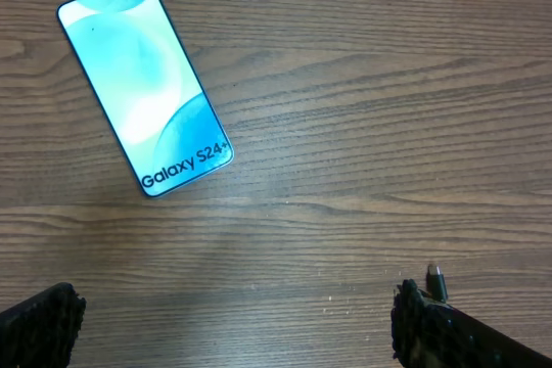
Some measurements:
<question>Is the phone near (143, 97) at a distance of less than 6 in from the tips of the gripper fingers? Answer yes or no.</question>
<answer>No</answer>
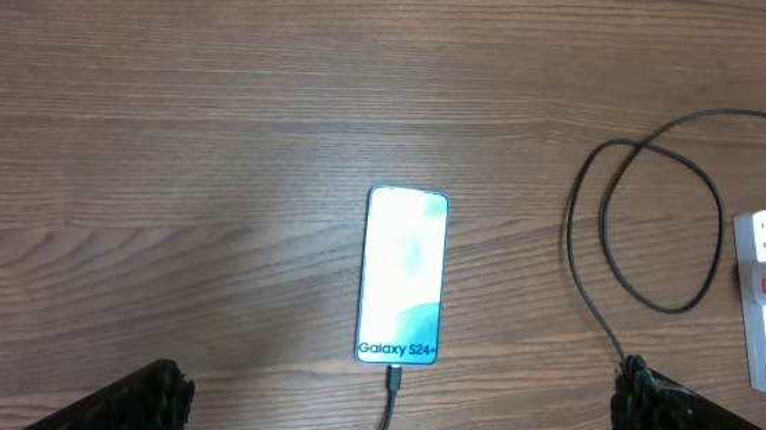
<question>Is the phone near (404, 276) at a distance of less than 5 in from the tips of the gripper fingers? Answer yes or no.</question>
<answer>No</answer>
